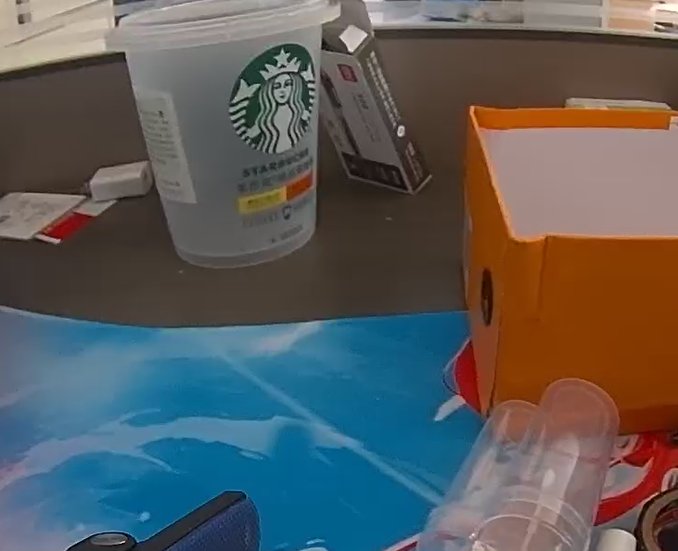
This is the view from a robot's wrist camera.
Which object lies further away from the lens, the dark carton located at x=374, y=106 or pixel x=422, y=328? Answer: The dark carton located at x=374, y=106.
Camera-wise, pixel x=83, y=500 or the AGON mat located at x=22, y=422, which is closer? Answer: Pixel x=83, y=500.
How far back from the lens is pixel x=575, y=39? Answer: About 55.2 centimeters.
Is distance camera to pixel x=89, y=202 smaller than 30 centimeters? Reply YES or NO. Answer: NO.
